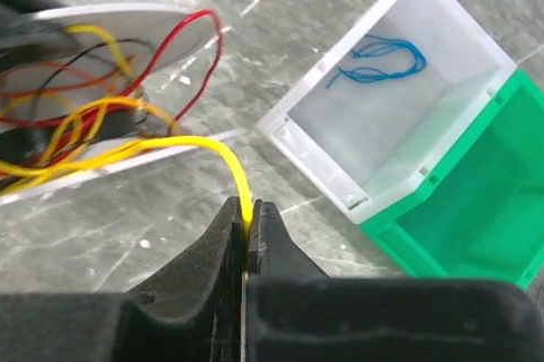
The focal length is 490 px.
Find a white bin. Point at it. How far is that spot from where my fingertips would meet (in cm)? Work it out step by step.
Where the fingertips would meet: pixel (253, 210), depth ≈ 14.9 cm
White bin: pixel (362, 134), depth ≈ 44.6 cm
Ahead = object depth − fingertip depth = 44.6 − 14.9 = 29.7 cm
Right of the fingertips ≈ 8.9 cm
Down from the fingertips ≈ -3.2 cm
Straight-line distance = √(ahead² + right² + down²) = √(29.7² + 8.9² + (-3.2)²) = 31.2 cm
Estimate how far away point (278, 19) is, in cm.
44.1
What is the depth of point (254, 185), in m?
0.42
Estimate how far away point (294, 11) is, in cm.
44.5
